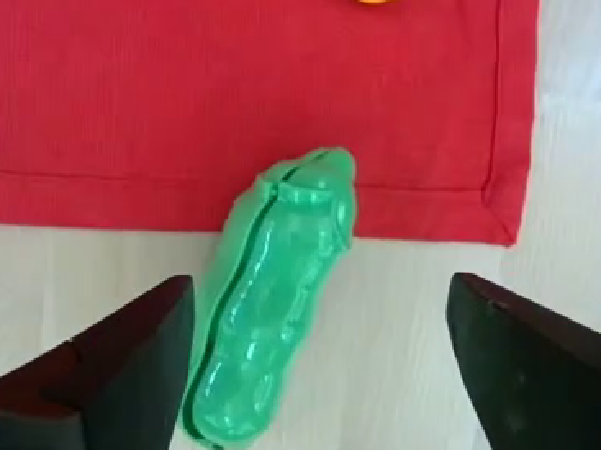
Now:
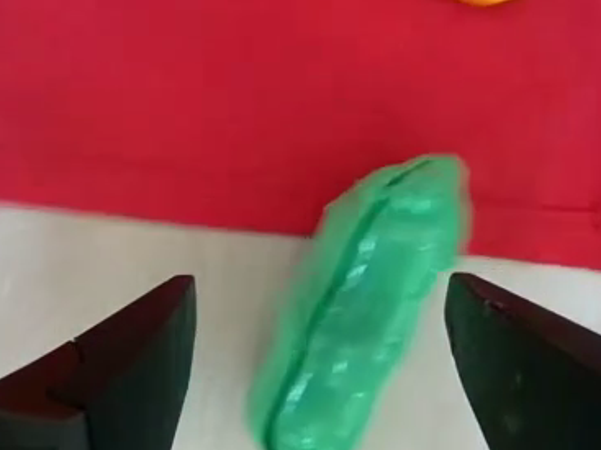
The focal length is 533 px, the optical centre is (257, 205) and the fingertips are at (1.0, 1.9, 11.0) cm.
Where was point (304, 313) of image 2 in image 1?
[212, 303]
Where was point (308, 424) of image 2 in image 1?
[226, 405]
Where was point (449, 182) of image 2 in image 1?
[342, 173]
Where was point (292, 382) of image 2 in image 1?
[205, 366]
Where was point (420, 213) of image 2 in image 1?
[315, 203]
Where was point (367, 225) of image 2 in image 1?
[261, 218]
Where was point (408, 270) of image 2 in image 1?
[306, 255]
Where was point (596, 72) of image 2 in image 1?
[480, 62]
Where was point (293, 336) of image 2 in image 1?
[206, 324]
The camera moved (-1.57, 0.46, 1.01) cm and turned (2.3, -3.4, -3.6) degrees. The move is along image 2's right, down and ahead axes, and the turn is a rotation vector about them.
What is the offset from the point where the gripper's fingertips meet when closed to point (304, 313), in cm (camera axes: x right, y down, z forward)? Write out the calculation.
In image 1: (212, 303)
Lens distortion: small
Corrected for the turn = (212, 303) rotated by (-2.3, 3.4, 3.6) degrees = (237, 323)
Parallax in x = 237 - 304 = -67 px
Pixels from centre = 237 - 257 = -20 px
Depth = (focal length * move right - pixels from centre * move ahead) / parallax = (533 * (-1.57) - (-20) * 1.01) / (-67) = (-836.81 - (-20.2)) / (-67) = -816.61 / (-67) = 12.2 cm
Right of the camera = (x - centre x) * depth / focal length = (304 - 257) * 12.2 / 533 = 1.1 cm
Down from the camera = (y - centre y) * depth / focal length = (313 - 205) * 12.2 / 533 = 2.5 cm
From the fingertips = (right, down, depth) - fingertips = (1.1, 2.5, 12.2) - (1.0, 1.9, 11.0) = (0.1, 0.6, 1.2) cm
Between the fingers? maybe
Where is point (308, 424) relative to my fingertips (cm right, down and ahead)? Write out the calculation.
In image 1: (226, 405)
Lens distortion: small
Corrected for the turn = (226, 405) rotated by (-2.3, 3.4, 3.6) degrees = (244, 428)
Parallax in x = 244 - 308 = -64 px
Pixels from centre = 244 - 257 = -13 px
Depth = (focal length * move right - pixels from centre * move ahead) / parallax = (533 * (-1.57) - (-13) * 1.01) / (-64) = (-836.81 - (-13.13)) / (-64) = -823.68 / (-64) = 12.9 cm
Right of the camera = (x - centre x) * depth / focal length = (308 - 257) * 12.9 / 533 = 1.2 cm
Down from the camera = (y - centre y) * depth / focal length = (424 - 205) * 12.9 / 533 = 5.3 cm
From the fingertips = (right, down, depth) - fingertips = (1.2, 5.3, 12.9) - (1.0, 1.9, 11.0) = (0.2, 3.4, 1.9) cm
Between the fingers? no
